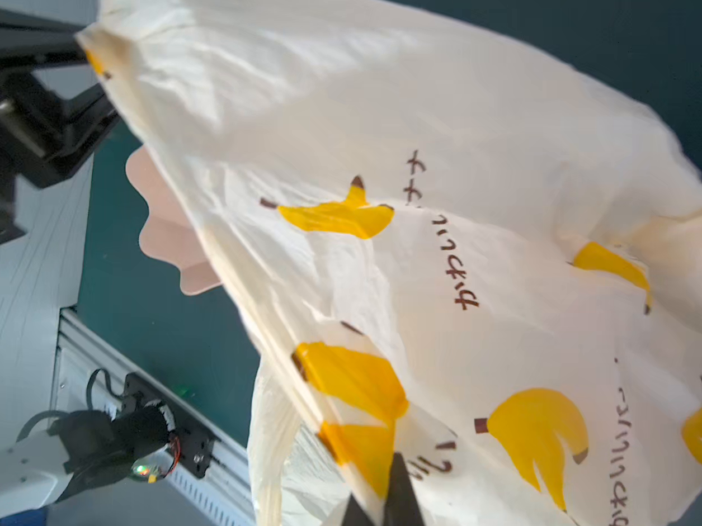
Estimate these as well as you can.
[request] Check: the point at [98, 465] nearer than 30cm to camera? (Y/N)
[reply] N
[request] Using depth, how far is the point at [121, 268] from the point at [180, 434]? Give it in cm.
[reply] 27.9cm
[request] From the point at [664, 68], how far is the point at [26, 120]? Give it in cm.
[reply] 41.1cm
[request] Relative to the camera, is the point at [31, 372] nearer than the point at [203, 391]? (Y/N)
[reply] N
[request] Estimate depth: the point at [26, 120]. Give it in cm.
[reply] 17.4cm
